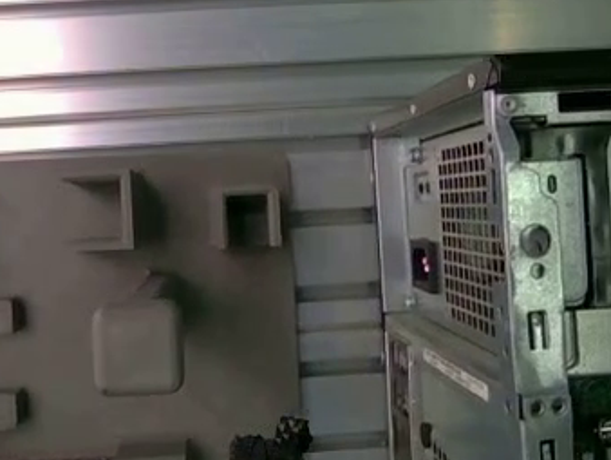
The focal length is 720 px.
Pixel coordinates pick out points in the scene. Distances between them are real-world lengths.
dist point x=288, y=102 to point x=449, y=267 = 0.13 metres
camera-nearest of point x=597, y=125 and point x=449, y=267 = point x=597, y=125
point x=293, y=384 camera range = 0.38 metres
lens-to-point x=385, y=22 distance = 0.39 metres
